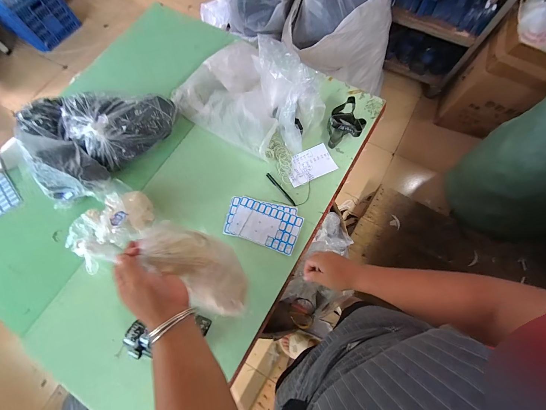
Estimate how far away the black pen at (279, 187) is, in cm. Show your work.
Edges: (266, 173), (296, 206)
Actual size parallel to the image plane ≈ 13.8 cm
Apparent size = √((296 − 266)² + (206 − 173)²) = 45 px
Focal length ≈ 250 px
Distance from the camera = focal length × actual size ÷ apparent size = 250 × 13.8 ÷ 45 = 76.7 cm
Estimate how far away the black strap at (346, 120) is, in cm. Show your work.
Edges: (328, 141), (366, 123)
Actual size parallel to the image plane ≈ 14.0 cm
Apparent size = √((366 − 328)² + (141 − 123)²) = 42 px
Distance from the camera = focal length × actual size ÷ apparent size = 250 × 14.0 ÷ 42 = 83.3 cm
